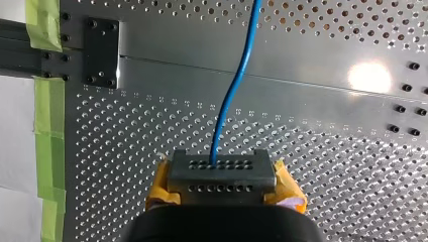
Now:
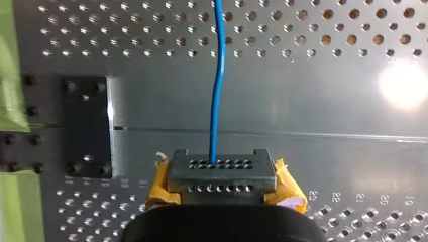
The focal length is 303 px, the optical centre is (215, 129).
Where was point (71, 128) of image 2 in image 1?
[91, 52]
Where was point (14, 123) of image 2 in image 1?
[52, 45]
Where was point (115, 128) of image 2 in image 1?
[120, 56]
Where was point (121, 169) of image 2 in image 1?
[122, 84]
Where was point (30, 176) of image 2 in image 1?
[59, 82]
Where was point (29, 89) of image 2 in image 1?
[65, 22]
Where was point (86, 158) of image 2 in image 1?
[99, 73]
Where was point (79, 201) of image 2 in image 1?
[91, 102]
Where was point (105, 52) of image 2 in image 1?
[119, 5]
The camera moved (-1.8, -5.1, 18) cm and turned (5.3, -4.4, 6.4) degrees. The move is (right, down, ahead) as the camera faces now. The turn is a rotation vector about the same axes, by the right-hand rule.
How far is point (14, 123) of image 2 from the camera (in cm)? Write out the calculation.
In image 1: (52, 45)
Lens distortion: small
Corrected for the turn = (52, 45) rotated by (-5.3, 4.4, -6.4) degrees = (77, 93)
Shift in x = 77 - 14 = 63 px
Pixels from centre = 77 - 215 = -138 px
Depth = (focal length * move right - pixels from centre * move ahead) / shift = (303 * (-1.8) - (-138) * 18) / 63 = (-545.4 - (-2484)) / 63 = 1938.6 / 63 = 30.8 cm
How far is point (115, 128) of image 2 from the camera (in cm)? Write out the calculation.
In image 1: (120, 56)
Lens distortion: small
Corrected for the turn = (120, 56) rotated by (-5.3, 4.4, -6.4) degrees = (141, 96)
Shift in y = 96 - 128 = -32 px
Pixels from centre = 96 - 129 = -33 px
Depth = (focal length * move down - pixels from centre * move ahead) / shift = (303 * (-5.1) - (-33) * 18) / (-32) = (-1545.3 - (-594)) / (-32) = -951.3 / (-32) = 29.7 cm
